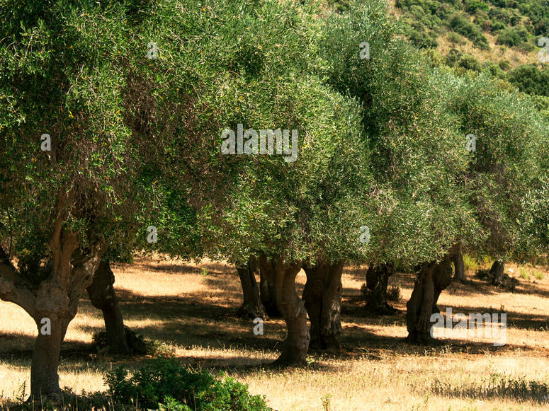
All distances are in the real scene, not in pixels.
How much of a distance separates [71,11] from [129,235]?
13.5 feet

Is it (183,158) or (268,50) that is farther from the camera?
(268,50)

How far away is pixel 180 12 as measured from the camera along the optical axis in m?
12.0

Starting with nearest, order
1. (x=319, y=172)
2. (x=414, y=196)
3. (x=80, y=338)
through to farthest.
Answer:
(x=319, y=172) → (x=414, y=196) → (x=80, y=338)

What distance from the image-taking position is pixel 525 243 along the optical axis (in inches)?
1227

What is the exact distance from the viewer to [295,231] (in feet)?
63.1

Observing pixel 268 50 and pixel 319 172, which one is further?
pixel 319 172

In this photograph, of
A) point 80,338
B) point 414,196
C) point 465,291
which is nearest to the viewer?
point 414,196

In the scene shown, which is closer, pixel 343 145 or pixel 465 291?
pixel 343 145

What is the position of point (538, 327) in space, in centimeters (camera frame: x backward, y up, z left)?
(-3794, -653, -1408)

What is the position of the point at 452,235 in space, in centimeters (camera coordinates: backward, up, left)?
(-2526, -106, -638)

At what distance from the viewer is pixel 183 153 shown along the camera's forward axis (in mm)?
12477

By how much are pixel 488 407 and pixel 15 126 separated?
1169 centimetres

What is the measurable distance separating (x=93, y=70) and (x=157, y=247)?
12.5ft

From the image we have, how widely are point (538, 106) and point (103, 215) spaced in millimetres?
62967

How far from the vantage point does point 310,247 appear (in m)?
19.7

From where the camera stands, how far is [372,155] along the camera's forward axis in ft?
72.3

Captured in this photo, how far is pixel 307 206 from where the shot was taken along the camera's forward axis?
20.1m

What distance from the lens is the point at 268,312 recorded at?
37.5 metres

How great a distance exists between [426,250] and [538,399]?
689 cm

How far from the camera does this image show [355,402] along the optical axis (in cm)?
1615

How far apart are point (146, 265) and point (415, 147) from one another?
104ft

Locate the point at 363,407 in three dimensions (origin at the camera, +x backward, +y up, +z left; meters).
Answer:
(-15.38, -4.39, -1.93)
